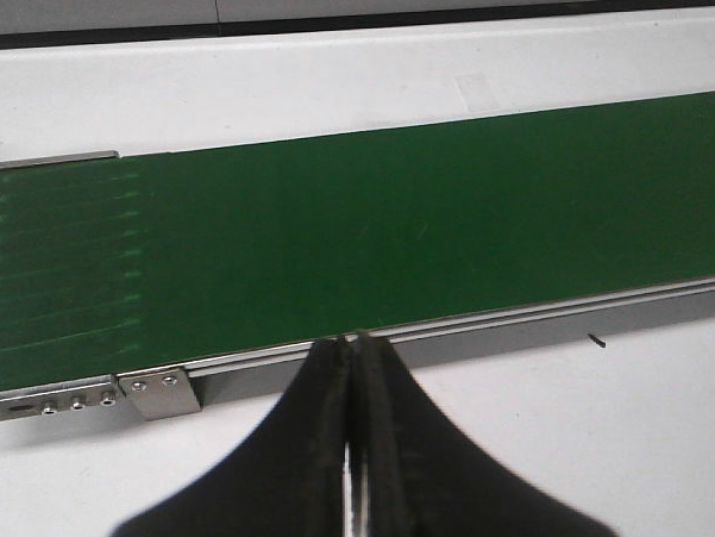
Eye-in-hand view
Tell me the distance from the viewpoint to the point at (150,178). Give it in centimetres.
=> 37.0
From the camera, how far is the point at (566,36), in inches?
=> 22.9
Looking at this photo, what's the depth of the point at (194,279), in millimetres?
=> 335
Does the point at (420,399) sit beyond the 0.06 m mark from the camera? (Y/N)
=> Y.
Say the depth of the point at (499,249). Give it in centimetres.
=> 35.9
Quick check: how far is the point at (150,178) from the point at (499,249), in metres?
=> 0.224
